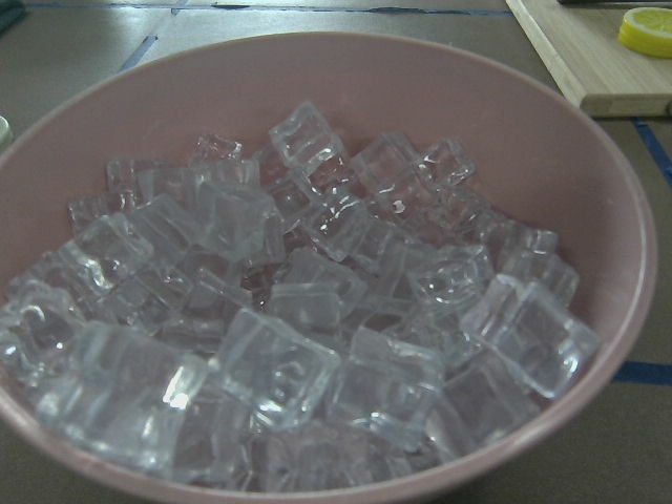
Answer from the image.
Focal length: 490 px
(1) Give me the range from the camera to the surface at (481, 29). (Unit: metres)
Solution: 0.453 metres, roughly.
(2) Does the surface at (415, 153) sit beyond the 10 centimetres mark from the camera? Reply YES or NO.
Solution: YES
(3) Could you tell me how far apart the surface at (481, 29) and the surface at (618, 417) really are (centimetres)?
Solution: ~37.6 centimetres
